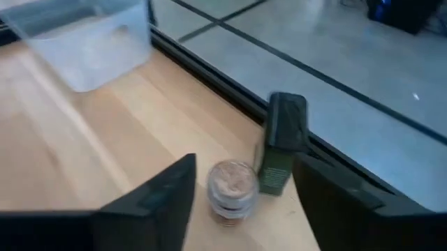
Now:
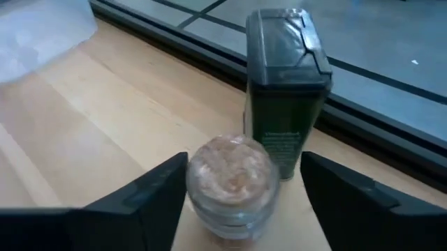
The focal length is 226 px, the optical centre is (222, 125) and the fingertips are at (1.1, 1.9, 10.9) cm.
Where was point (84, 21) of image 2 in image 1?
[142, 51]
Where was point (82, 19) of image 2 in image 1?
[141, 49]
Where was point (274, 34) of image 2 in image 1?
[284, 113]
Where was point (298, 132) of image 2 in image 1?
[286, 170]
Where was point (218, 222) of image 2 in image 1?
[221, 206]
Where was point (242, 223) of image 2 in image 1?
[236, 208]
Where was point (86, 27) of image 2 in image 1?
[142, 54]
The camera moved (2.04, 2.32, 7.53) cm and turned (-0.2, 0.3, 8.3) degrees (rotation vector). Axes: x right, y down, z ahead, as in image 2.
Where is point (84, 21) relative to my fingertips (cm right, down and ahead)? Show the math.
In image 1: (142, 51)
Lens distortion: small
Corrected for the turn = (142, 51) rotated by (0.2, -0.3, -8.3) degrees = (131, 62)
Disparity in x = 131 - 84 = 47 px
Pixels from centre = 131 - 222 = -91 px
Depth = (focal length * move right - pixels from centre * move ahead) / disparity = (226 * 2.04 - (-91) * 7.53) / 47 = (461.04 - (-685.23)) / 47 = 1146.27 / 47 = 24.4 cm
Right of the camera = (x - centre x) * depth / focal length = (84 - 222) * 24.4 / 226 = -14.9 cm
Down from the camera = (y - centre y) * depth / focal length = (21 - 125) * 24.4 / 226 = -11.2 cm
From the fingertips = (right, down, depth) - fingertips = (-14.9, -11.2, 24.4) - (1.1, 1.9, 10.9) = (-16.0, -13.1, 13.5) cm
Between the fingers? no
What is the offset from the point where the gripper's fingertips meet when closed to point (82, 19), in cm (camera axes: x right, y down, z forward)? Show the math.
In image 1: (141, 49)
Lens distortion: small
Corrected for the turn = (141, 49) rotated by (0.2, -0.3, -8.3) degrees = (129, 61)
Disparity in x = 129 - 82 = 47 px
Pixels from centre = 129 - 222 = -93 px
Depth = (focal length * move right - pixels from centre * move ahead) / disparity = (226 * 2.04 - (-93) * 7.53) / 47 = (461.04 - (-700.29)) / 47 = 1161.33 / 47 = 24.7 cm
Right of the camera: about -15.5 cm
Down from the camera: about -11.7 cm
From the fingertips = (right, down, depth) - fingertips = (-15.5, -11.7, 24.7) - (1.1, 1.9, 10.9) = (-16.6, -13.6, 13.8) cm
Between the fingers? no
